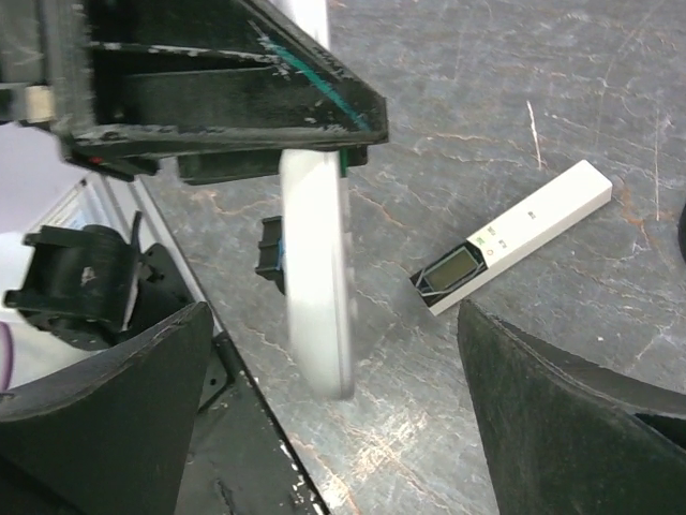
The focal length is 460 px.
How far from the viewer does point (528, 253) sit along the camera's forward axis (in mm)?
337

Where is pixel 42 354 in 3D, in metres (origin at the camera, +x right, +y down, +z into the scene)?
(-0.345, 0.111, 0.523)

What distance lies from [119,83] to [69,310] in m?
0.257

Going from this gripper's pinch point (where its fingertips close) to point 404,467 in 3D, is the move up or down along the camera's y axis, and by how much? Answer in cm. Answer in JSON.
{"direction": "down", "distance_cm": 12.8}

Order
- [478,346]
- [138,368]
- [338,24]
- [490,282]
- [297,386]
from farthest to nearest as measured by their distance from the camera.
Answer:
1. [338,24]
2. [297,386]
3. [490,282]
4. [478,346]
5. [138,368]

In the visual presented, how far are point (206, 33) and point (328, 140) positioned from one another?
44 millimetres

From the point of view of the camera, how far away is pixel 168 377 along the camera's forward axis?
111 millimetres

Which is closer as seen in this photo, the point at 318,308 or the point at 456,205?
the point at 318,308

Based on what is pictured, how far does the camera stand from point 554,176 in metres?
0.358

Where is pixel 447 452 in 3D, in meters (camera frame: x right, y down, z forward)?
(0.071, 0.132, 0.313)

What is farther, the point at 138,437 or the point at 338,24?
the point at 338,24

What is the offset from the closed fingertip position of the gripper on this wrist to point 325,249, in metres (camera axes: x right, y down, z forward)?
(-0.002, -0.020, -0.011)

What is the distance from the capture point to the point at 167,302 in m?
0.428

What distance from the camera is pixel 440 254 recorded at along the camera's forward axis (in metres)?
0.372

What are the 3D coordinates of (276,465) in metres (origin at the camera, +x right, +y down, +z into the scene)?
(-0.052, 0.161, 0.358)

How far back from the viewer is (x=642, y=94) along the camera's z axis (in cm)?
35.5

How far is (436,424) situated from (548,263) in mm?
140

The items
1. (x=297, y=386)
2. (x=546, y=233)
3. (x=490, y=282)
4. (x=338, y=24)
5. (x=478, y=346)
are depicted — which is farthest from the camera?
(x=338, y=24)

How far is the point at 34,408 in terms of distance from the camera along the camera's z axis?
6.7 centimetres

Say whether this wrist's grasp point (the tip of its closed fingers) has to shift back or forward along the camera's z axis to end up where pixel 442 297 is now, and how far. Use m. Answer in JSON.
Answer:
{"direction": "forward", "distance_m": 0.184}

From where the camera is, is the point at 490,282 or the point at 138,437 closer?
the point at 138,437

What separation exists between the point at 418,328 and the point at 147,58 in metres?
0.279

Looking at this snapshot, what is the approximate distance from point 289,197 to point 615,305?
260 millimetres

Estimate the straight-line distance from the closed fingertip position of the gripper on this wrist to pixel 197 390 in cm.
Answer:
4.7

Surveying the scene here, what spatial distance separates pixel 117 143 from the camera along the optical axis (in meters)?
0.115

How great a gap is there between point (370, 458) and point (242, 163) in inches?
9.42

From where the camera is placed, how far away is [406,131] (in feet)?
1.427
